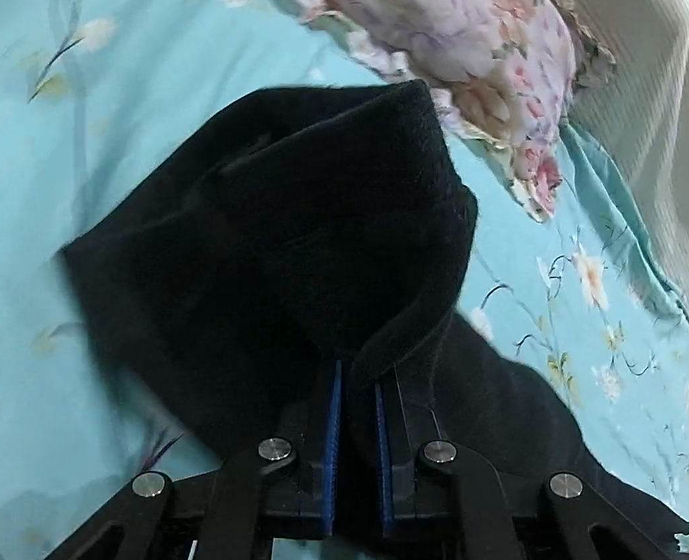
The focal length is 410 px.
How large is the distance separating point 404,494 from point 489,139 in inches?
15.86

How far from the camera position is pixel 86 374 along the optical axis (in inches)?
4.71

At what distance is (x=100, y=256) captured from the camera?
128 mm

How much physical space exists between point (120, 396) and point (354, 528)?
0.103m

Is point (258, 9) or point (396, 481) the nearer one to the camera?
point (396, 481)

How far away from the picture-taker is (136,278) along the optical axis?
0.131m

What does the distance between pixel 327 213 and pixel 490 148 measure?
345 mm

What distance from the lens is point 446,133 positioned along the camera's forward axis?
366 mm

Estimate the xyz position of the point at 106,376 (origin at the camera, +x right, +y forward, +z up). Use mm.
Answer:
(-83, 123, -34)

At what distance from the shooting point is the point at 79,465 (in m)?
0.105

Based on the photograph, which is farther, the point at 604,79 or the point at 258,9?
the point at 604,79

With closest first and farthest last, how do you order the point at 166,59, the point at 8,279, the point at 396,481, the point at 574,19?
1. the point at 396,481
2. the point at 8,279
3. the point at 166,59
4. the point at 574,19

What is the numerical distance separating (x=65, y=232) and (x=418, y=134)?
12.9 cm

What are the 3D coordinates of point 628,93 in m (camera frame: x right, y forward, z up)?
(0.414, 0.449, 0.269)

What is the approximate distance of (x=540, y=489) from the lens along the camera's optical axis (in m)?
0.069

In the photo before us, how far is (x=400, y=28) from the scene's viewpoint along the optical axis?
0.338 meters

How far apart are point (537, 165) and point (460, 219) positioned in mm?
421

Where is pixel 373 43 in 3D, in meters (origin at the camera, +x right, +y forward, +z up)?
(0.026, 0.341, 0.223)

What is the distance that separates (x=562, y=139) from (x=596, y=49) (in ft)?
0.483

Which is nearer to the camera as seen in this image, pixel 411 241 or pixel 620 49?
pixel 411 241

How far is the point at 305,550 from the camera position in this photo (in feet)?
0.468

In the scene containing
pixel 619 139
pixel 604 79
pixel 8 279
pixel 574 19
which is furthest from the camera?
pixel 619 139

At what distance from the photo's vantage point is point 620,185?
1.820ft
